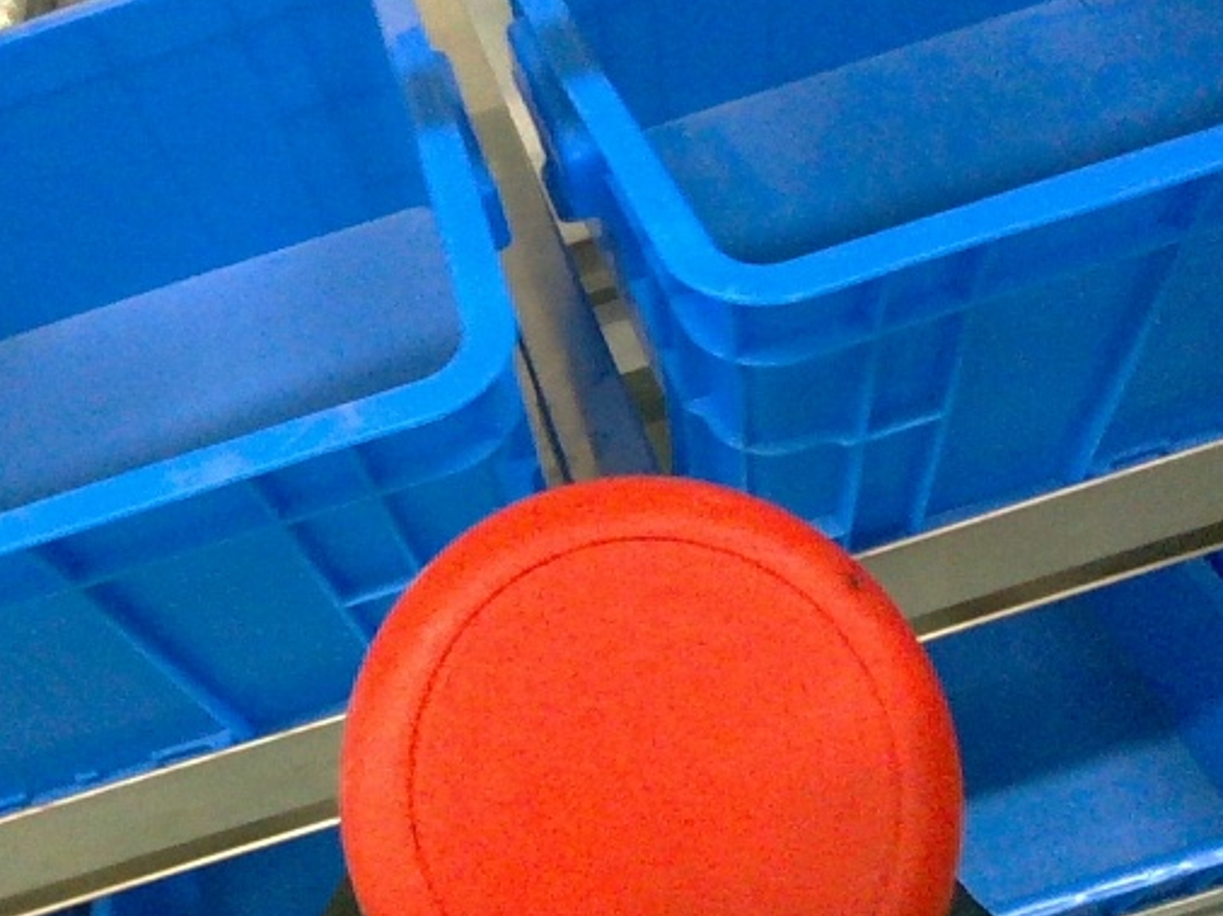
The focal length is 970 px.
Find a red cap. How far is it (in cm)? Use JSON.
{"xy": [653, 784], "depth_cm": 5.9}
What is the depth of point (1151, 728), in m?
0.792
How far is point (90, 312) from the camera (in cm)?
56.5
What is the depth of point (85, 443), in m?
0.513
